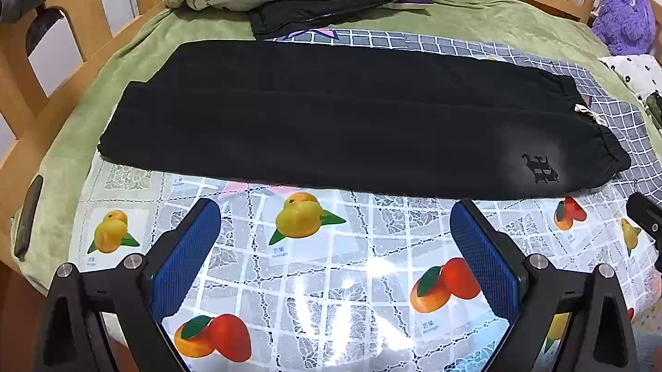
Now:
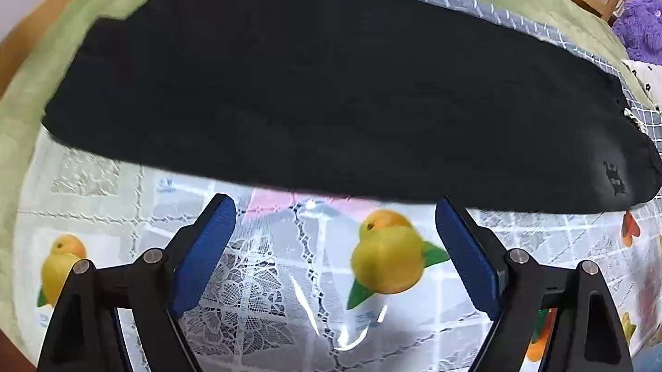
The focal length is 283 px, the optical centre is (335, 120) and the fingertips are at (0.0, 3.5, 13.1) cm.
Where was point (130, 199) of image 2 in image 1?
[157, 189]
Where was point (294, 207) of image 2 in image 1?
[248, 190]
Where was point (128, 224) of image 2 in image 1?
[154, 202]
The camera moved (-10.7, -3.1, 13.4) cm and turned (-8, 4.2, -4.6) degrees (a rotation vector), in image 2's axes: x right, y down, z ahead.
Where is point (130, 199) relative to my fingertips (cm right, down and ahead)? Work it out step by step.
Same point in image 1: (157, 189)
Lens distortion: noticeable, but triangulation still works here
With the camera's turn undone = (157, 189) rotated by (8, -4.2, 4.6) degrees = (127, 135)
Disparity in y = 135 - 199 = -64 px
Pixels from centre = 135 - 120 = 15 px
Depth = (focal length * move down - pixels from centre * move ahead) / disparity = (283 * (-3.1) - 15 * 13.4) / (-64) = (-877.3 - 201) / (-64) = -1078.3 / (-64) = 16.8 cm
Right of the camera ≈ -15.6 cm
Down from the camera ≈ 6.0 cm
Offset = (right, down, depth) - fingertips = (-15.6, 6.0, 16.8) - (0.0, 3.5, 13.1) = (-15.6, 2.5, 3.7) cm
Between the fingers? no
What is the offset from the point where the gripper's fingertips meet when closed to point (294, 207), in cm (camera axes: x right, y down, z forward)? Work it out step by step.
Same point in image 1: (248, 190)
Lens distortion: too large to triangulate
Estimated depth ≈ 19.1 cm
Right of the camera ≈ -2.9 cm
Down from the camera ≈ 6.1 cm
Offset = (right, down, depth) - fingertips = (-2.9, 6.1, 19.1) - (0.0, 3.5, 13.1) = (-2.9, 2.6, 6.0) cm
Between the fingers? no
